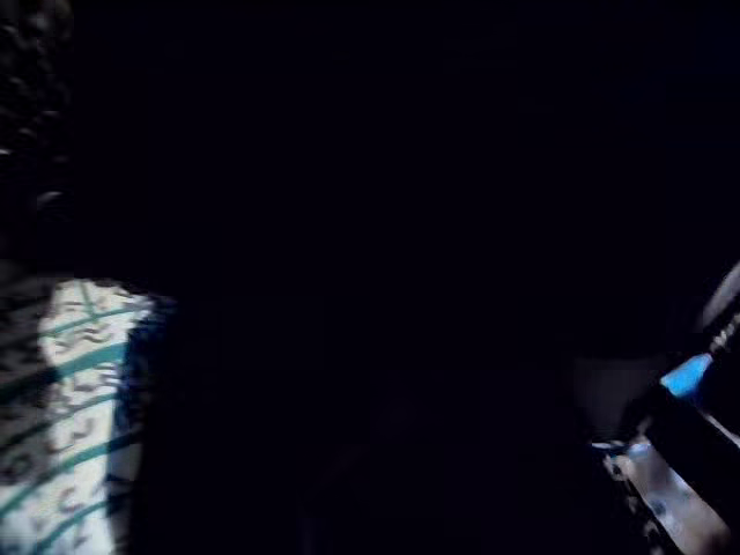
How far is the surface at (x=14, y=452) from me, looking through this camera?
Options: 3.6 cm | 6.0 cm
6.0 cm
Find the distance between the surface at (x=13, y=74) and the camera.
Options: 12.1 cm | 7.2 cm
7.2 cm
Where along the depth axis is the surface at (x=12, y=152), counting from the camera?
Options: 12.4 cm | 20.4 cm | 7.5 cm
7.5 cm
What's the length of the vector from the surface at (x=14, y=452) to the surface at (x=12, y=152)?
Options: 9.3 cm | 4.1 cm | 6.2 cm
6.2 cm
